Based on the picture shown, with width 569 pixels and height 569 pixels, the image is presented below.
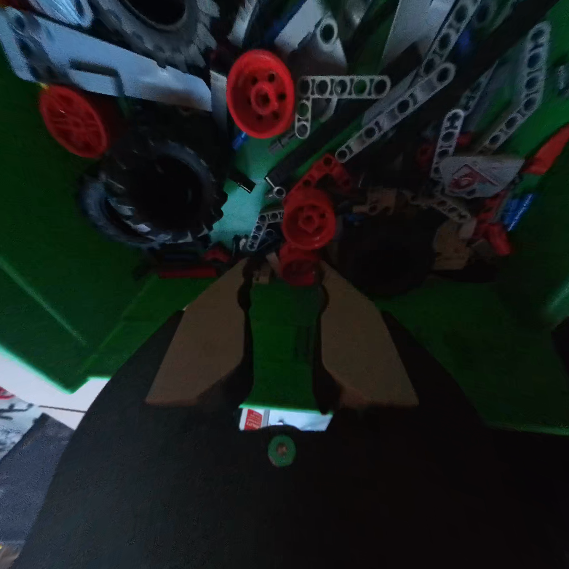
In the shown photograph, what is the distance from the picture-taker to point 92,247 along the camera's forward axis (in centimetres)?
15.3

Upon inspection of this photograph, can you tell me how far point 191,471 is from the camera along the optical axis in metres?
0.05

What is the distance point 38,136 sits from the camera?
122 millimetres

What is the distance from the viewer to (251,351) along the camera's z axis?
80mm

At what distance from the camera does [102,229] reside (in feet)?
0.49

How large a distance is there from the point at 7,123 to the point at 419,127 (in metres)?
0.19

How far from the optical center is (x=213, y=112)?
0.12 metres

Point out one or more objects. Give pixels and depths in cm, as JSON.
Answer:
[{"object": "green bin", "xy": [46, 308], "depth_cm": 13.1}, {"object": "red hub", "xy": [308, 221], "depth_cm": 13.7}]

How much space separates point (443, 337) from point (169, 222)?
0.17 meters

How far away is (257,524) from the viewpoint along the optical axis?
1.60 inches

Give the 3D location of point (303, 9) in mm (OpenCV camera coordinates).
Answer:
(7, -102, 89)

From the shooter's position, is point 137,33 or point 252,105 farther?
point 252,105

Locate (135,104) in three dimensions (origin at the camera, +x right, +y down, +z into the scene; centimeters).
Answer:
(-7.8, -9.4, 12.5)

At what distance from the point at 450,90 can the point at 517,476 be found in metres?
0.22

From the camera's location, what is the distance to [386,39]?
0.10 meters

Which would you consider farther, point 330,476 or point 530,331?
point 530,331

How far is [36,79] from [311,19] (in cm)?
12.5
